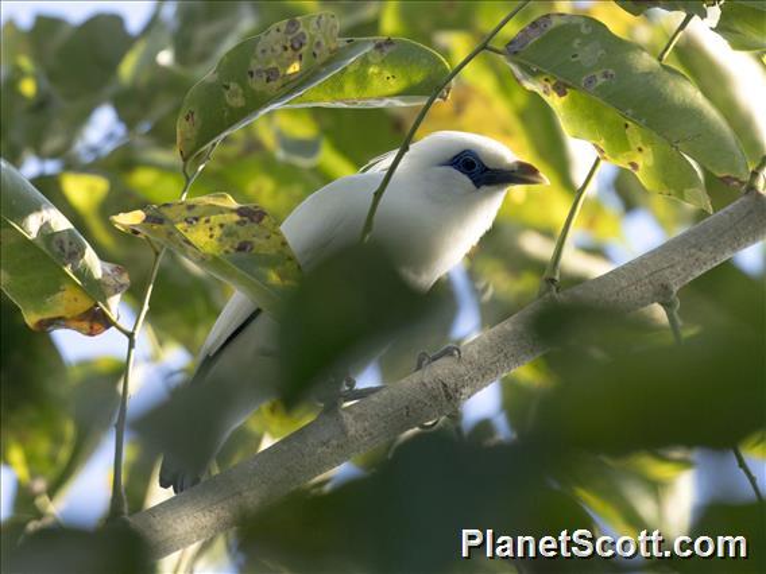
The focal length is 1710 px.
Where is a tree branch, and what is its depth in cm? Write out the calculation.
Pixel: (437, 383)
Edges: (151, 539), (761, 210)
Size in pixels = √((761 − 151)² + (539 − 210)²) = 693 px
Physical size ≈ 26.2 cm
Depth = focal length × physical size ÷ size in pixels = 1710 × 26.2 ÷ 693 = 64.6 cm
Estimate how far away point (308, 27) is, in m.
0.73
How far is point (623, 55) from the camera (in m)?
0.71
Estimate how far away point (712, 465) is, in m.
0.37
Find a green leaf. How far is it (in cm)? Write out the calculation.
Pixel: (304, 78)
Edges: (182, 105), (433, 51)
Size in pixels = √((433 − 182)² + (105 − 51)²) = 257 px
Physical size ≈ 11.2 cm
Depth = focal length × physical size ÷ size in pixels = 1710 × 11.2 ÷ 257 = 74.5 cm
